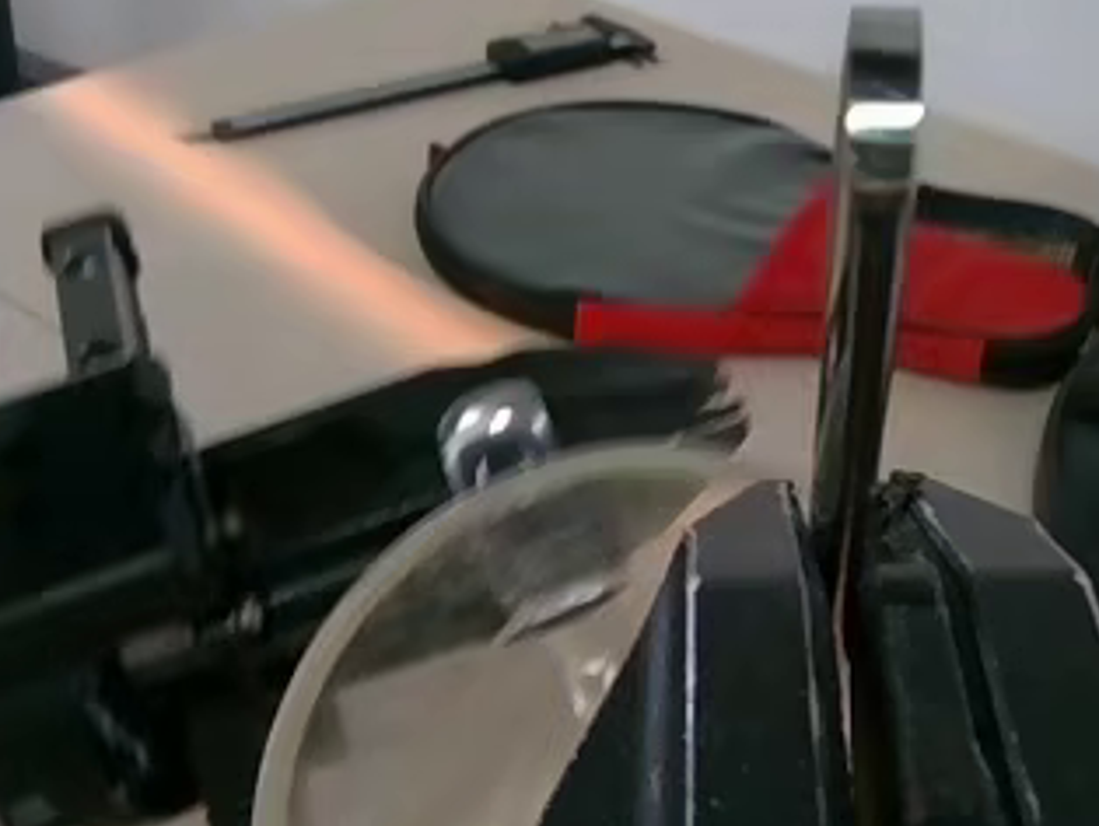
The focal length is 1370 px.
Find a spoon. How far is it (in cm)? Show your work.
Position in the image: (873, 250)
Edges: (841, 580), (889, 8)
Size in the image = sqrt((889 - 841)^2 + (580 - 8)^2) = 574 px
Real size: about 3.3 cm
Depth = focal length * real size / size in the image = 1370 * 3.3 / 574 = 7.9 cm
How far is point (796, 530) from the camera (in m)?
0.081
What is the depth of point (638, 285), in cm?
50.6
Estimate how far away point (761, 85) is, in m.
0.696
